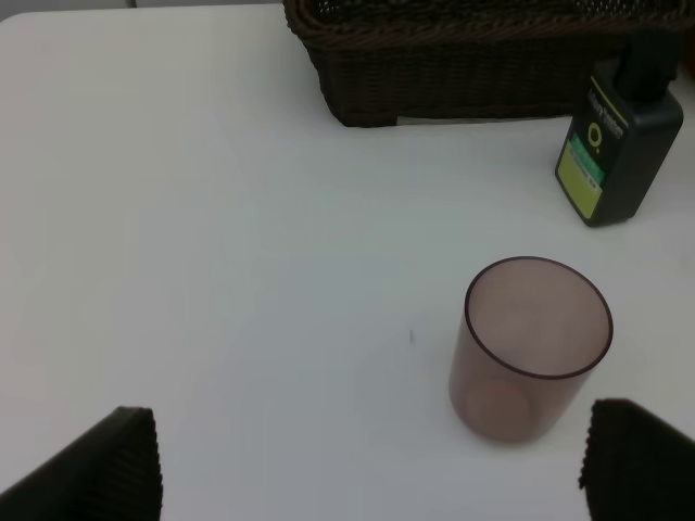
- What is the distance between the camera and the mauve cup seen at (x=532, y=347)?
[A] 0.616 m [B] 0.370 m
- B
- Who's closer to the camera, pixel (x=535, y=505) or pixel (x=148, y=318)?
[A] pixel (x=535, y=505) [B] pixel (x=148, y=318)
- A
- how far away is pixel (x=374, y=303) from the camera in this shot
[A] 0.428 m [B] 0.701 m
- A
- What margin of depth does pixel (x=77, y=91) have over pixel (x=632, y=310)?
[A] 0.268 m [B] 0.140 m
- B
